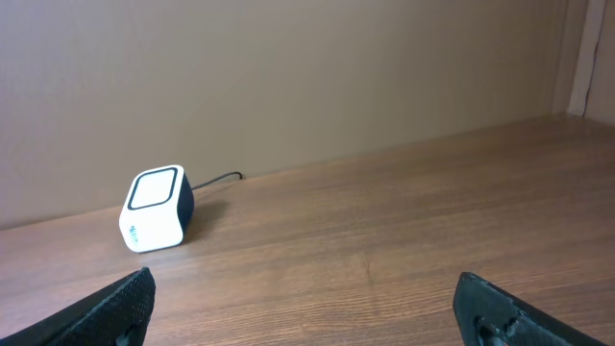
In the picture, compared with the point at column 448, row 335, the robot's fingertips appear higher.
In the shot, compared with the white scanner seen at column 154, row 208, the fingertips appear lower.
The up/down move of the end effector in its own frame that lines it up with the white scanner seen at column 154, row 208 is 0.166m down.
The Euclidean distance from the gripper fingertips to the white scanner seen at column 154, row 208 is 0.424m.
